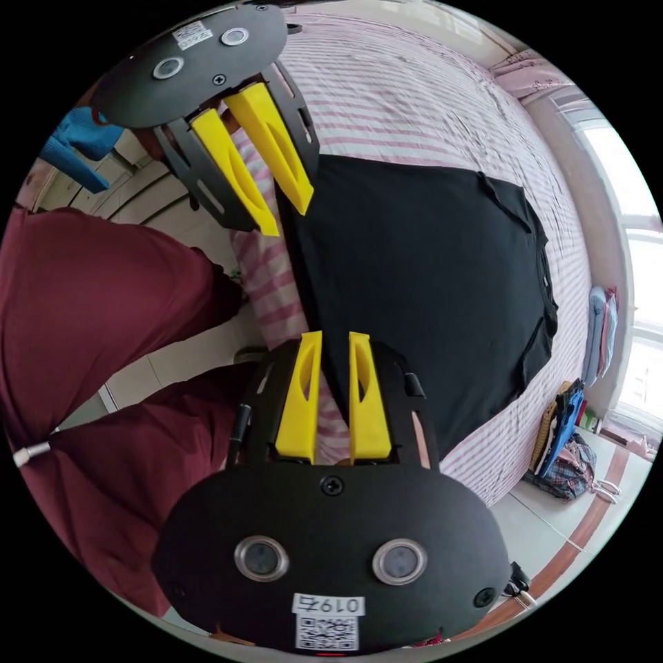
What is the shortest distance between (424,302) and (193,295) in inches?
14.43

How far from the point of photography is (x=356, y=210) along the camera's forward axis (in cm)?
19.7

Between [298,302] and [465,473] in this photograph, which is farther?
[465,473]

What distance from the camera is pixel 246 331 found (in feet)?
2.410

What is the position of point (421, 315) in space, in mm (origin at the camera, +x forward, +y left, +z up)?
(234, -113, 26)

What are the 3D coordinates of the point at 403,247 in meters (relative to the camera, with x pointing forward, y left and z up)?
(0.216, -0.086, 0.109)

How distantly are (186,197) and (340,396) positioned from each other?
1.036 metres

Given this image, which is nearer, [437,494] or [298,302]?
[437,494]

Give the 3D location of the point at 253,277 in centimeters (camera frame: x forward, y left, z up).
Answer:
(22.5, 10.3, 7.3)

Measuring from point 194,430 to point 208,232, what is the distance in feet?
2.593

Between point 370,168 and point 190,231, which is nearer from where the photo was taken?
point 370,168

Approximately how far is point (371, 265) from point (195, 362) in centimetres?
82.9

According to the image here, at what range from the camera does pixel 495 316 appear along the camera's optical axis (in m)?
0.273

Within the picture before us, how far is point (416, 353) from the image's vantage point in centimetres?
24.0

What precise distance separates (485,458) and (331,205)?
0.630 meters

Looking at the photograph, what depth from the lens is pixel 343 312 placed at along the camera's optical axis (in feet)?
0.694

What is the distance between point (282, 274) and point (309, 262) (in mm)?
34

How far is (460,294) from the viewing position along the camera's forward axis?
9.69 inches

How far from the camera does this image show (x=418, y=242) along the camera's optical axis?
21.9cm

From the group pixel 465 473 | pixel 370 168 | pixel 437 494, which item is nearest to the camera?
pixel 437 494

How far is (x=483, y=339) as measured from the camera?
272 mm

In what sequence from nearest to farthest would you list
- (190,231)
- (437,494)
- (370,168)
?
(437,494), (370,168), (190,231)

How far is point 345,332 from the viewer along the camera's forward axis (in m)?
0.215
